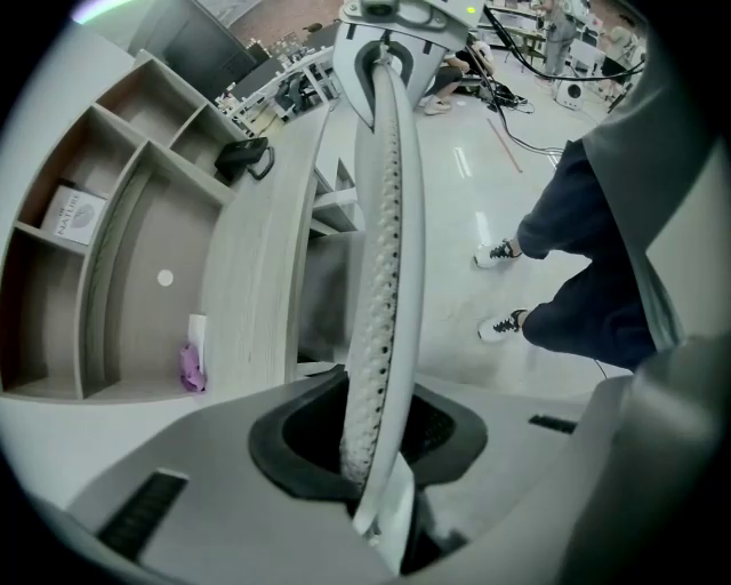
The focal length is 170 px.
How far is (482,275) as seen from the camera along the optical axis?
81.4 cm

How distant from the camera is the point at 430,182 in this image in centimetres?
102.4

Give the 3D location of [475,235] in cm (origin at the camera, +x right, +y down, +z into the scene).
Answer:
(64.4, -31.1, 86.5)

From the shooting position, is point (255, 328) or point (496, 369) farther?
point (496, 369)

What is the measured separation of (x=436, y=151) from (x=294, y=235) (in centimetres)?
140.3

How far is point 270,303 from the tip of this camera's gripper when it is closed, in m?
0.269

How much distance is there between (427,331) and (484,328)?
290 mm

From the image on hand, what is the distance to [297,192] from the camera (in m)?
0.343

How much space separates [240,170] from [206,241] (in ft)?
0.989

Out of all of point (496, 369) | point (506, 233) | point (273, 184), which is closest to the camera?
point (273, 184)

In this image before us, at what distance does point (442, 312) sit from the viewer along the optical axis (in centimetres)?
85.1

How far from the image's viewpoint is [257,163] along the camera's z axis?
1.519ft

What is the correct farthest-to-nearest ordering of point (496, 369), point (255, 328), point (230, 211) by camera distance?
point (496, 369), point (230, 211), point (255, 328)

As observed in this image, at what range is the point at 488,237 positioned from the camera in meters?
0.839

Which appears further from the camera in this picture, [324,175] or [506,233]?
[506,233]

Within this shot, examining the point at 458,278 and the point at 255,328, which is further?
the point at 458,278

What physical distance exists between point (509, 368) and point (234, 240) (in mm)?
1248

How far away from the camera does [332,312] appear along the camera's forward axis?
0.572 metres

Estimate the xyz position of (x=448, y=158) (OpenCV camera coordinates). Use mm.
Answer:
(626, -976, 1015)

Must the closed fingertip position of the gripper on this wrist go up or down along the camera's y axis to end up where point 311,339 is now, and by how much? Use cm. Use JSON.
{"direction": "down", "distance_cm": 12.3}

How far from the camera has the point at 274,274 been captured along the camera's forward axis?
312mm

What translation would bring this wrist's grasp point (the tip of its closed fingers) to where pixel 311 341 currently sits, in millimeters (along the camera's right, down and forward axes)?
(-192, 127, 469)

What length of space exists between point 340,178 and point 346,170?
1.74 inches

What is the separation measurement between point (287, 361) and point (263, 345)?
6.1 centimetres

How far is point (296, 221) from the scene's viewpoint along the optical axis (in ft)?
1.056

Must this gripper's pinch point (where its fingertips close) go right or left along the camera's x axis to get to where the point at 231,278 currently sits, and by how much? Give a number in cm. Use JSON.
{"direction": "left", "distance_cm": 34.2}

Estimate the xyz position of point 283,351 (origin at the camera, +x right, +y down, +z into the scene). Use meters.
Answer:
(-0.137, 0.106, 0.272)
